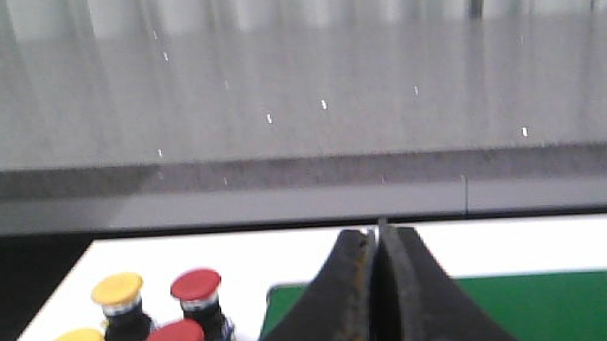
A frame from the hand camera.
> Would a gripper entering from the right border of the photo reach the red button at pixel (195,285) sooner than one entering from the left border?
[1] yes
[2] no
2
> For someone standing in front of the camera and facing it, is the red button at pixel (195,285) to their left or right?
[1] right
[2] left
1
